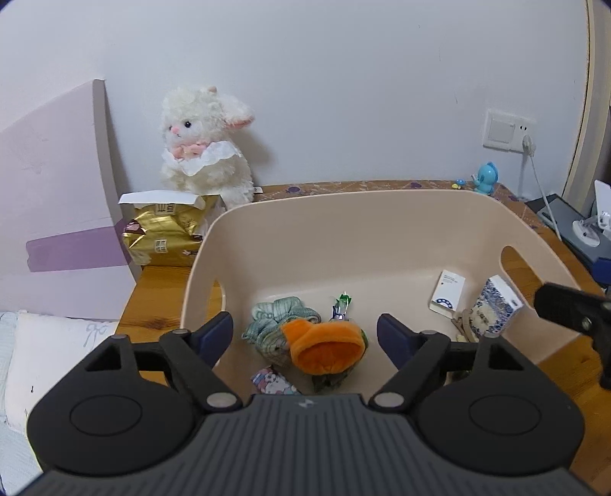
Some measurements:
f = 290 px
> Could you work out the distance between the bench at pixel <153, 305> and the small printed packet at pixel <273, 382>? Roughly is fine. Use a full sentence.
Measured in 3D, the distance from the bench at pixel <153, 305> to the small printed packet at pixel <273, 382> is 21 cm.
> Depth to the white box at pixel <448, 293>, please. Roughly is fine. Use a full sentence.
The white box at pixel <448, 293> sits 30 cm from the camera.
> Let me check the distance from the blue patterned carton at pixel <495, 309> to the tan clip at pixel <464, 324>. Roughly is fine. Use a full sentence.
The Euclidean distance from the blue patterned carton at pixel <495, 309> to the tan clip at pixel <464, 324> measures 4 cm.
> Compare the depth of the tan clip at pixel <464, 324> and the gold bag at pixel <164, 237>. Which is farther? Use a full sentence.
Ranking the tan clip at pixel <464, 324> and the gold bag at pixel <164, 237> by depth, the farther comes out as the gold bag.
